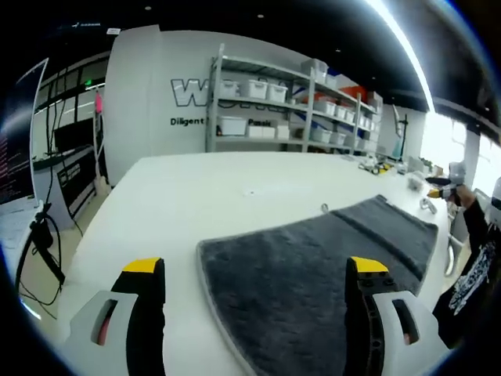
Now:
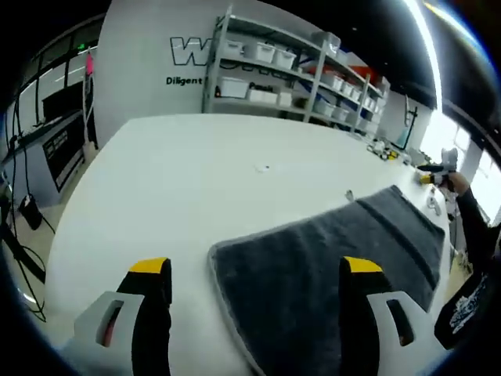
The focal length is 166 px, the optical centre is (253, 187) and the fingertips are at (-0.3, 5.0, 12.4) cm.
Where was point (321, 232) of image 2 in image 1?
[287, 235]
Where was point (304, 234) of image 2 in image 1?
[272, 237]
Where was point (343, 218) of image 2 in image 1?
[312, 225]
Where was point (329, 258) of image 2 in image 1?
[292, 252]
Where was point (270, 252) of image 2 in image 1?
[245, 249]
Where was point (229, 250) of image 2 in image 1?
[213, 246]
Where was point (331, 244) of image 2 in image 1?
[296, 243]
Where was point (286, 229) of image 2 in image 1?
[257, 233]
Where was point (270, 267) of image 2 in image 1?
[245, 260]
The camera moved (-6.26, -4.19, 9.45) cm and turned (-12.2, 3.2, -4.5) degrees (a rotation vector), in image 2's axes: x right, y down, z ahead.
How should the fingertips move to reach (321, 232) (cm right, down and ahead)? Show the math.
Same point in image 1: (287, 235)
Lens distortion: too large to triangulate
Depth: about 24.5 cm
Right of the camera: about 11.0 cm
Down from the camera: about 7.2 cm
From the fingertips = (right, down, depth) - fingertips = (11.0, 7.2, 24.5) - (-0.3, 5.0, 12.4) = (11.3, 2.2, 12.1) cm
If I closed now, would that point be between the fingertips? no
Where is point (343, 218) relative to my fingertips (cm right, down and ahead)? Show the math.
Same point in image 1: (312, 225)
Lens distortion: too large to triangulate
Depth: about 28.3 cm
Right of the camera: about 17.4 cm
Down from the camera: about 6.1 cm
From the fingertips = (right, down, depth) - fingertips = (17.4, 6.1, 28.3) - (-0.3, 5.0, 12.4) = (17.7, 1.1, 15.9) cm
If I closed now, would that point be between the fingertips? no
